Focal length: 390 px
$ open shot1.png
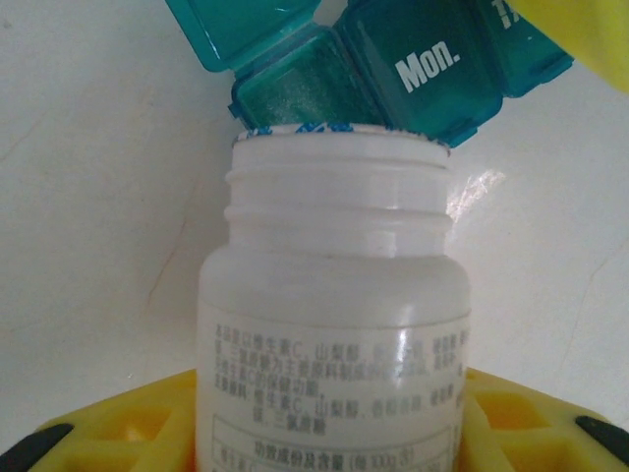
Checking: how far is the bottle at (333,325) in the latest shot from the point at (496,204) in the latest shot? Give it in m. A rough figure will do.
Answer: 0.09 m.
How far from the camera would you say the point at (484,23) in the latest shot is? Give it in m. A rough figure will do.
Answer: 0.09 m.
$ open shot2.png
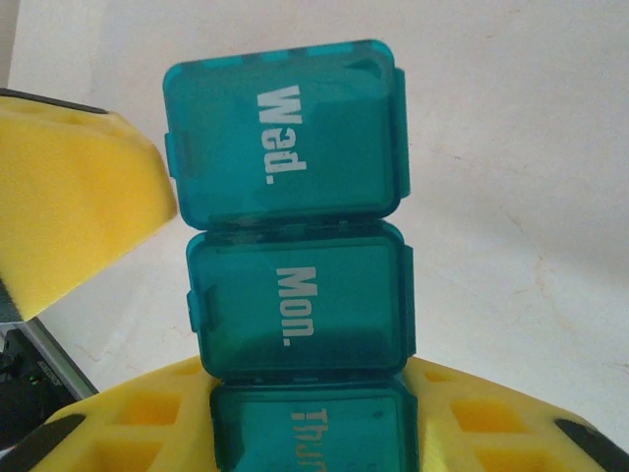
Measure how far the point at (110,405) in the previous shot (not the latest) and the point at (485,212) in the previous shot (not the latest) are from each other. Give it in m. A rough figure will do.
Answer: 0.11 m.
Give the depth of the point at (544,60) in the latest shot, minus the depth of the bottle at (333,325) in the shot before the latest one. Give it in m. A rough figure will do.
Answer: 0.10 m.
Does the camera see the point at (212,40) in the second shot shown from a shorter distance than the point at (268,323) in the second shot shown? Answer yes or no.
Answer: No.
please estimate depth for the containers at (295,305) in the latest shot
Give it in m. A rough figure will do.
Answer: 0.07 m.
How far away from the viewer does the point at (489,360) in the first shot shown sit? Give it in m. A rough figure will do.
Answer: 0.14 m.
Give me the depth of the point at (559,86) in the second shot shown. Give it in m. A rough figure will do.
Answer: 0.15 m.
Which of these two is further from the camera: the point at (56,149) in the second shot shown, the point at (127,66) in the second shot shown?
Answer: The point at (127,66) in the second shot shown.
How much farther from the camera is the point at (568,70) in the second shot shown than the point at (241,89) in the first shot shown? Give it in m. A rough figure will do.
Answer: 0.07 m.
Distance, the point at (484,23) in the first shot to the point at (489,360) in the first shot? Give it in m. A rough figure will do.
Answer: 0.11 m.
